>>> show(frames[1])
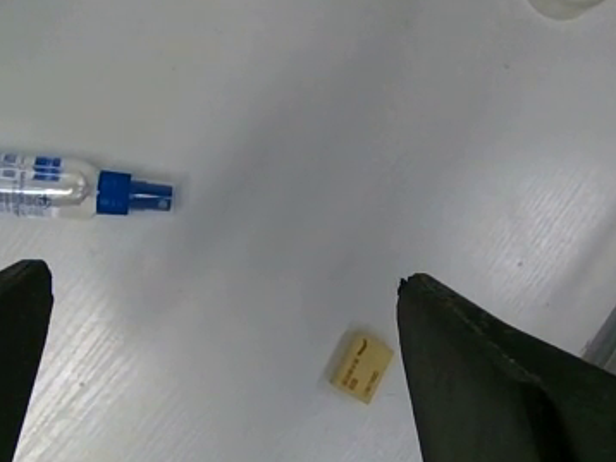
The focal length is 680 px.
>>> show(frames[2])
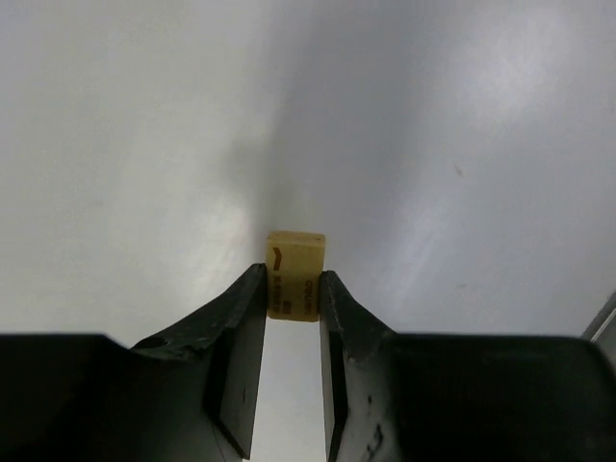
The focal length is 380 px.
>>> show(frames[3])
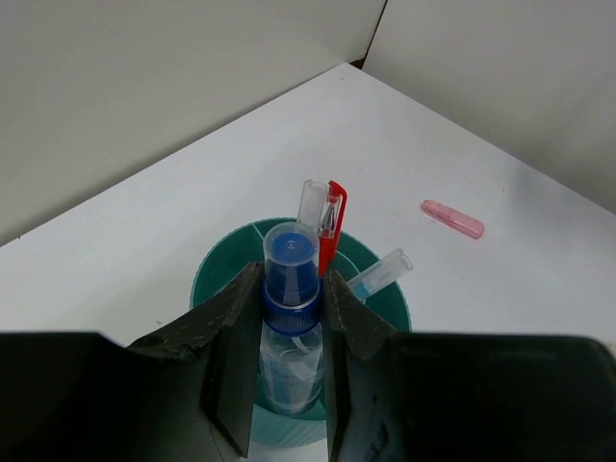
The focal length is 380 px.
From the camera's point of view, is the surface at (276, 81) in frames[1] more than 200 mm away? Yep.
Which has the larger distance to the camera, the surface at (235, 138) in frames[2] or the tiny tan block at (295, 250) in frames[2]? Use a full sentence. Looking at the surface at (235, 138) in frames[2] and the tiny tan block at (295, 250) in frames[2], the one further back is the surface at (235, 138) in frames[2].
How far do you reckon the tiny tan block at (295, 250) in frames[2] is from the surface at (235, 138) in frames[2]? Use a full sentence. The distance separating the tiny tan block at (295, 250) in frames[2] and the surface at (235, 138) in frames[2] is roughly 68 mm.
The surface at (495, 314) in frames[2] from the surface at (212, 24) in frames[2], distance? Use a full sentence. The 3D distance between the surface at (495, 314) in frames[2] and the surface at (212, 24) in frames[2] comes to 202 mm.
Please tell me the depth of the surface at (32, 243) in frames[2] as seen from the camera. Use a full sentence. The estimated depth of the surface at (32, 243) in frames[2] from the camera is 185 mm.
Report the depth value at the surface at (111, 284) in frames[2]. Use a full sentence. The surface at (111, 284) in frames[2] sits 192 mm from the camera.
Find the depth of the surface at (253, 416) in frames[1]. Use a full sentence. Relative to the camera, the surface at (253, 416) in frames[1] sits at a depth of 365 mm.
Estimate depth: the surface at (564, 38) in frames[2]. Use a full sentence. The camera sees the surface at (564, 38) in frames[2] at a depth of 170 mm.
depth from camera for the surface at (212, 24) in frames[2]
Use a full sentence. By my estimate, the surface at (212, 24) in frames[2] is 163 mm from the camera.
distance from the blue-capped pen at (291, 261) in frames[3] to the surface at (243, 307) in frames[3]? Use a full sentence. As the crow flies, the blue-capped pen at (291, 261) in frames[3] to the surface at (243, 307) in frames[3] is 22 mm.
